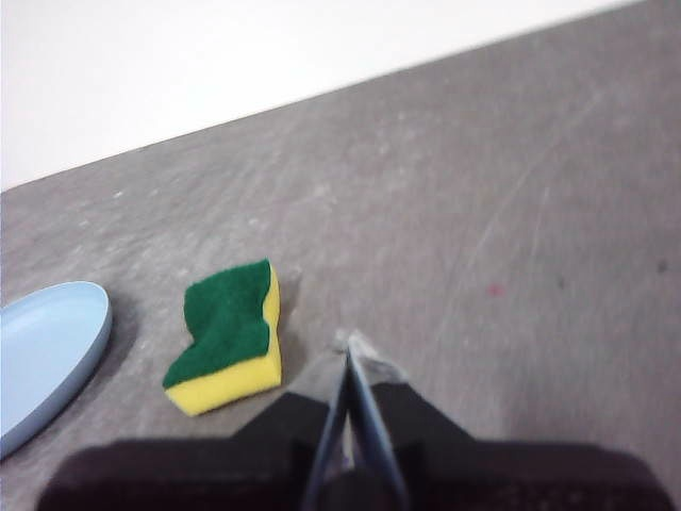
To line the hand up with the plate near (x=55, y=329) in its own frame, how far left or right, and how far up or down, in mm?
Move 263 millimetres to the left and 148 millimetres down.
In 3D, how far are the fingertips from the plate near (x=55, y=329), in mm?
Estimated at 402 millimetres.
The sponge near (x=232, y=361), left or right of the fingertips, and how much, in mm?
It's 67 millimetres to the left.
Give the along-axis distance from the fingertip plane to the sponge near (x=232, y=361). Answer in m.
Roughly 0.121 metres ahead of the tips.
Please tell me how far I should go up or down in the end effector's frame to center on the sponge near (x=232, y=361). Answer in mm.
You'd move 86 millimetres down.
